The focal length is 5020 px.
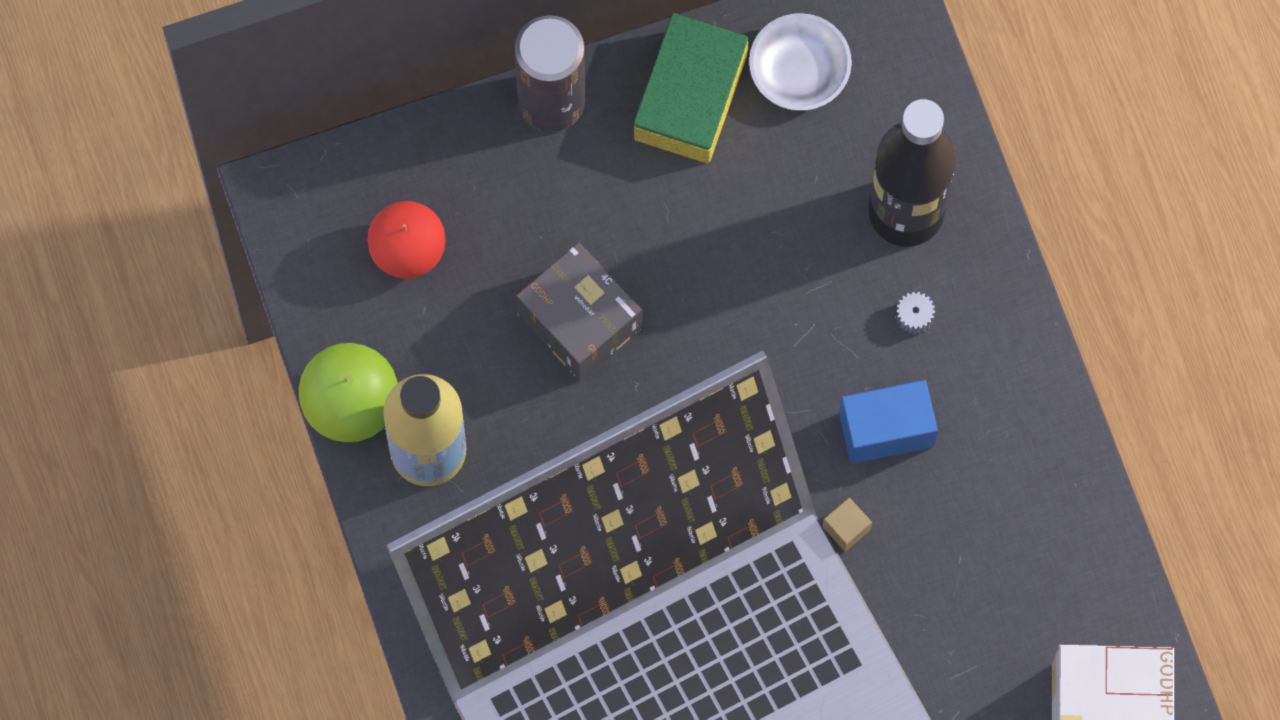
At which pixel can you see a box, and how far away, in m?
(888,421), 3.852 m

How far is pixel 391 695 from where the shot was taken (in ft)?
14.658

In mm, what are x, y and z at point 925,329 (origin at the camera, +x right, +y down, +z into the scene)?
(223, -24, 3915)

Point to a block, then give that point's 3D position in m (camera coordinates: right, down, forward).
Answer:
(847,524), at (0.159, 0.126, 3.855)

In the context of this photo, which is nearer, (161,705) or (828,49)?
(828,49)

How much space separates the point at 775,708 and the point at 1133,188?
0.942 meters

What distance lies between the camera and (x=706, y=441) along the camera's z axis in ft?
12.334

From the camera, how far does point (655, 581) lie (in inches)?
151.22

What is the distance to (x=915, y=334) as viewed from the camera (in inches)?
154.43

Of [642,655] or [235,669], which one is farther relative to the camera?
[235,669]

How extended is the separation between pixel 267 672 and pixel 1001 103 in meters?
0.853

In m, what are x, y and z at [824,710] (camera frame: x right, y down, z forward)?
(0.141, 0.267, 3.830)

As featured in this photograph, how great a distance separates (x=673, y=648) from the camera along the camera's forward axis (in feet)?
12.604

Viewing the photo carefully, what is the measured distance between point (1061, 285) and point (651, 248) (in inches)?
28.90

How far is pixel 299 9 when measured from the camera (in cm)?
377.5

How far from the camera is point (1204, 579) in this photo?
4499 mm

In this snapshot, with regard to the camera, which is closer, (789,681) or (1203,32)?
(789,681)

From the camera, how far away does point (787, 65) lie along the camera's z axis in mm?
3977

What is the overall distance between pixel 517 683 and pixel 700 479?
0.708 ft
